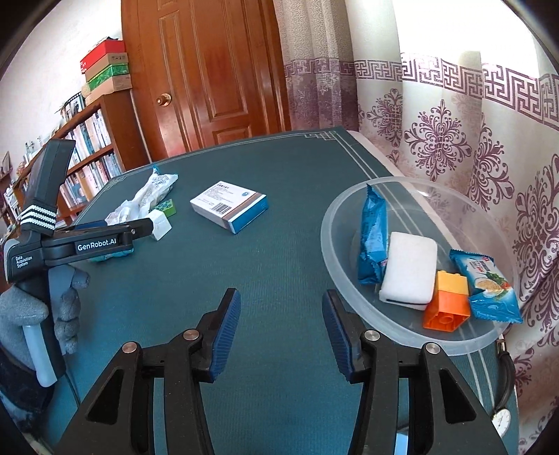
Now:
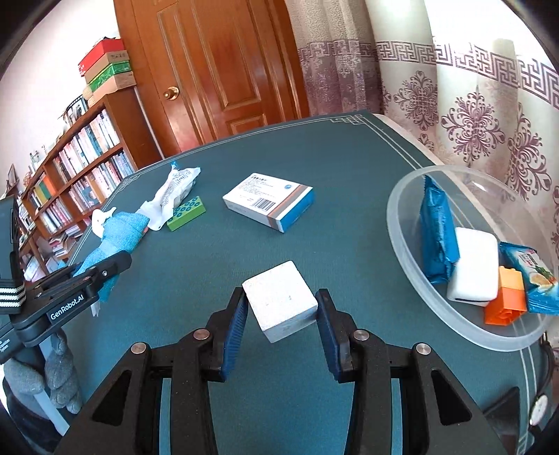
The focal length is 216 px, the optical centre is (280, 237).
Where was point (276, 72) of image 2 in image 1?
[264, 86]
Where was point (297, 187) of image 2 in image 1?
[253, 194]
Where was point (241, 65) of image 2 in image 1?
[231, 78]
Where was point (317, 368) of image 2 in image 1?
[243, 351]
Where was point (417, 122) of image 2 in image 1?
[389, 139]
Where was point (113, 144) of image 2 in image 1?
[104, 144]
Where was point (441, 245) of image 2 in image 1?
[364, 245]
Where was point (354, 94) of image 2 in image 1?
[331, 111]
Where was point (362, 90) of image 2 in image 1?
[339, 107]
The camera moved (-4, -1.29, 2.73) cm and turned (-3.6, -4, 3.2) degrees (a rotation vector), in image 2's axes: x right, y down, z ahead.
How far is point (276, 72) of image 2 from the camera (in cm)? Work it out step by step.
Same point in image 1: (264, 86)
Lens distortion: too large to triangulate
Depth by eye ≈ 76.1 cm
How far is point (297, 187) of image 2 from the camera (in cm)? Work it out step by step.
Same point in image 1: (253, 194)
Lens distortion: small
With the camera's turn undone = (253, 194) rotated by (3.6, 4, -3.2) degrees = (265, 181)
Parallax in x = 265 - 297 = -32 px
Pixels from centre = 265 - 280 = -15 px
Depth = (focal length * move right - pixels from centre * move ahead) / parallax = (216 * (-4) - (-15) * 2.73) / (-32) = (-864 - (-40.95)) / (-32) = -823.05 / (-32) = 25.7 cm
